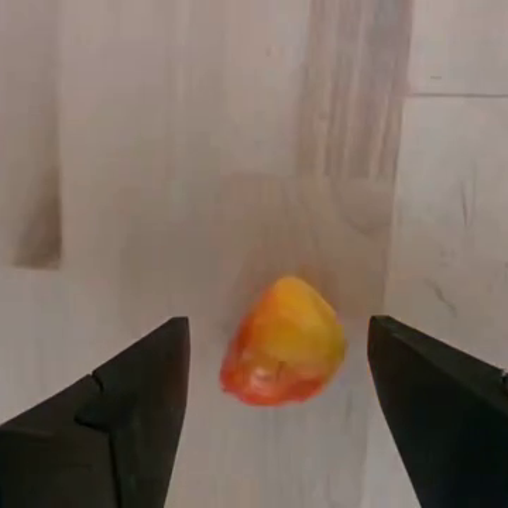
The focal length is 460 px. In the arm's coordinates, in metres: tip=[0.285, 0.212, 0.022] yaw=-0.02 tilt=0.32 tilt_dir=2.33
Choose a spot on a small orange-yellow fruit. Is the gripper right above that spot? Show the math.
Small orange-yellow fruit: at (284, 343)
Where the gripper would land: (278, 334)
Gap right in the image ~ 0.002 m
Gap up in the image ~ -0.001 m
Image right, in the arm's axes = (cos(yaw), sin(yaw)) = (cos(-0.02), sin(-0.02)) = (1.000, -0.020)
Image up, in the arm's axes = (-sin(yaw), cos(yaw)) = (0.020, 1.000)
Move = gap right * image right + gap up * image up = 0.002 * (1.000, -0.020) + (-0.001) * (0.020, 1.000) = (0.002, -0.001) m
Target = tip + move = (0.285, 0.212) + (0.002, -0.001) = (0.287, 0.211) m
Distance to move = sqrt(0.002**2 + (-0.001)**2) = 0.002 m
Lined up (within 0.02 m)? 0.002 < 0.02, so yes
